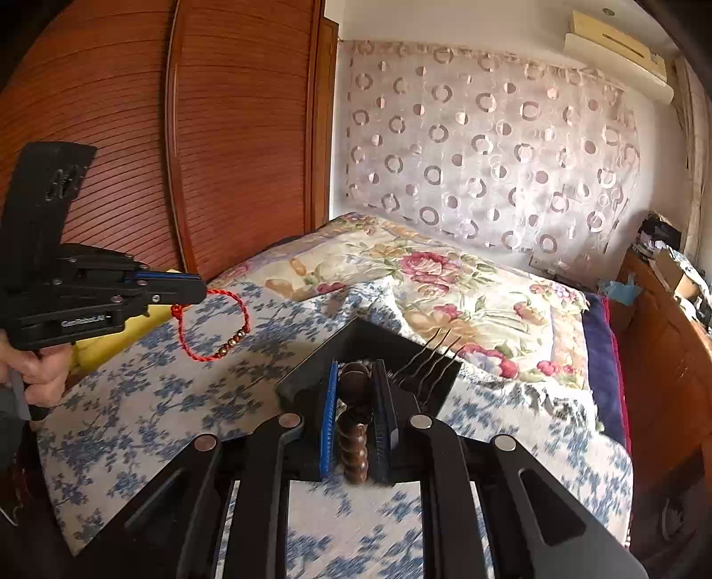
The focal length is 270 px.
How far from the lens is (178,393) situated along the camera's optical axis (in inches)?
10.11

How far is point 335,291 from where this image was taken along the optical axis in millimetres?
872

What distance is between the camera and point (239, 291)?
1.421 ft

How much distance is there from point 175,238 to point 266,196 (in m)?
0.441

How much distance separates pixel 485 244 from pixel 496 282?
92.4cm

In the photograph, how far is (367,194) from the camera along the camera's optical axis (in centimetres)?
212.9

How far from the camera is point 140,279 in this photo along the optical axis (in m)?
0.135

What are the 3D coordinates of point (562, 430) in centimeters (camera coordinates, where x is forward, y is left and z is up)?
(22.3, -24.1, -15.1)

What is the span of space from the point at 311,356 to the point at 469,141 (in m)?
1.905

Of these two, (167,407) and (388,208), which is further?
(388,208)

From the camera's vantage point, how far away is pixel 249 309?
39.6cm

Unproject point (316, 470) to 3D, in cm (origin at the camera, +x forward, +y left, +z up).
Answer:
(6.5, 1.0, -4.7)

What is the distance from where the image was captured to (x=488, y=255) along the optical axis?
1.864m

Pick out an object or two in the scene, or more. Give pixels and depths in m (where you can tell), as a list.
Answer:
- floral quilt (445, 285): 1.013 m
- dark wooden bead bracelet (355, 414)
- box (356, 334): 0.303 m

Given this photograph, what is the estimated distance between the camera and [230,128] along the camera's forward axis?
77.5cm

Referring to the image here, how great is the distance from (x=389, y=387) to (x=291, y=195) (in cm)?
126.3

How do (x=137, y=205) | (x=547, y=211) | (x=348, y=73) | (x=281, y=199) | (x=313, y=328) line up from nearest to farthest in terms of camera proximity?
(x=313, y=328) → (x=137, y=205) → (x=281, y=199) → (x=547, y=211) → (x=348, y=73)

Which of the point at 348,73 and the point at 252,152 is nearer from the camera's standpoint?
the point at 252,152
